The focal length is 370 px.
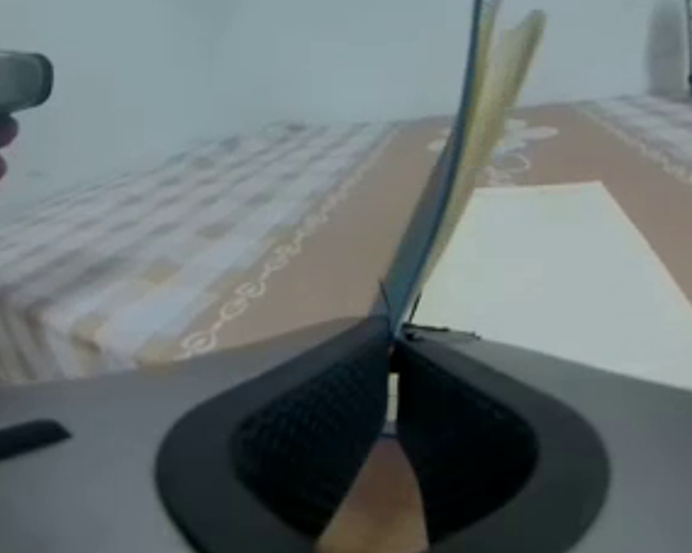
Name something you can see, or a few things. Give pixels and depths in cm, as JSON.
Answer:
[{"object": "page", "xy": [571, 278], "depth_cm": 18.0}]

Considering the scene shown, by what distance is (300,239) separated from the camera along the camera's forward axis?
0.29 m

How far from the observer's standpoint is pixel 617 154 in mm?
293

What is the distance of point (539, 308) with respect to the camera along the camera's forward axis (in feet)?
0.56

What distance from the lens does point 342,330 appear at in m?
0.11

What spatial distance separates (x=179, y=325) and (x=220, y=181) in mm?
312

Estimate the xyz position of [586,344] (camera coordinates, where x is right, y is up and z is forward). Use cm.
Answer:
(10.6, -3.7, 15.4)

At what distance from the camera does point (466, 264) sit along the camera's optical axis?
21.6 centimetres

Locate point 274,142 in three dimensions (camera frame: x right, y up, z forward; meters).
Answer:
(-0.141, 0.244, 0.658)

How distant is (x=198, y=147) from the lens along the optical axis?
0.74 metres

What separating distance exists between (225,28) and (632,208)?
0.81 metres

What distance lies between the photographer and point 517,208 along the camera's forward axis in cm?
25.8

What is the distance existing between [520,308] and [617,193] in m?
0.15

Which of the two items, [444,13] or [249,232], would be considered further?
[444,13]

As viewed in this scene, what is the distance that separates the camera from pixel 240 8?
62.4cm

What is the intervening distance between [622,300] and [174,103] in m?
0.94

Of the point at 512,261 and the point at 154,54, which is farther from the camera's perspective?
the point at 154,54

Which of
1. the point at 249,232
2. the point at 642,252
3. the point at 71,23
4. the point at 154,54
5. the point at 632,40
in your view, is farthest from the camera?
the point at 154,54
